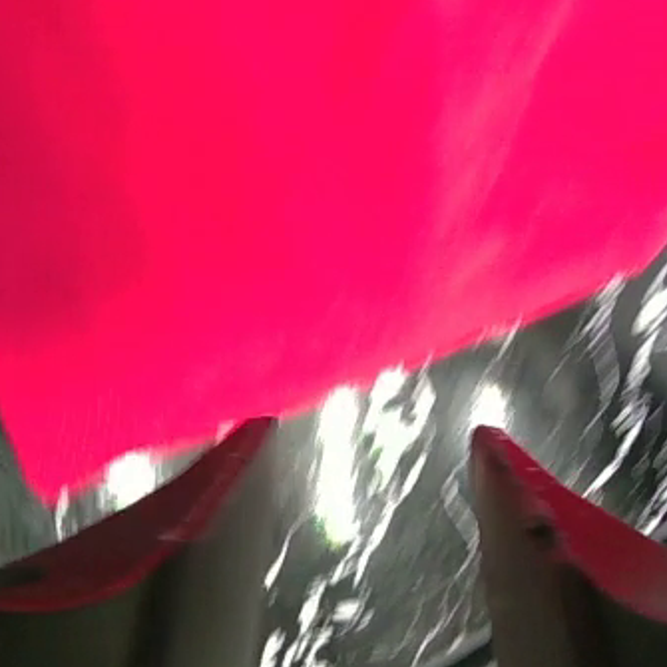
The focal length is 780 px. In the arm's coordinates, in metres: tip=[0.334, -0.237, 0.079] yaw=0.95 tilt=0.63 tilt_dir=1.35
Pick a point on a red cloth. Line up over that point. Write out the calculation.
Red cloth: at (253, 128)
Where the gripper would land: (255, 314)
Offset right in the image ≈ 0.005 m
Offset up in the image ≈ 0.043 m
Image right, in the arm's axes = (cos(yaw), sin(yaw)) = (cos(0.95), sin(0.95)) = (0.582, 0.813)
Image up, in the arm's axes = (-sin(yaw), cos(yaw)) = (-0.813, 0.582)
Move = offset right * image right + offset up * image up = 0.005 * (0.582, 0.813) + 0.043 * (-0.813, 0.582) = (-0.032, 0.029) m
New position = tip + move = (0.334, -0.237) + (-0.032, 0.029) = (0.302, -0.208) m
Length of the move = sqrt((-0.032)^2 + 0.029^2) = 0.043 m
Lined up before moving (within 0.02 m)? 0.043 >= 0.02, so no
